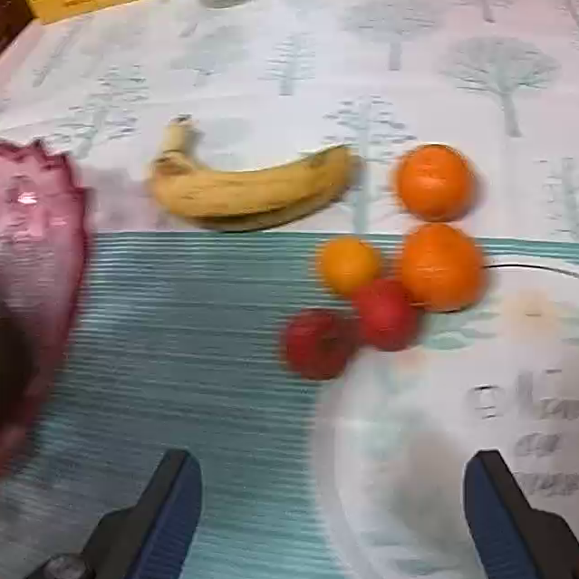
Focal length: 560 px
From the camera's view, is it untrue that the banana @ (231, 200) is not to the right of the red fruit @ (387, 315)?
no
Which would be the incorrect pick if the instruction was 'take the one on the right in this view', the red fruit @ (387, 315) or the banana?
the banana
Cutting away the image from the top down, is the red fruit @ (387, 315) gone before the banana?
no
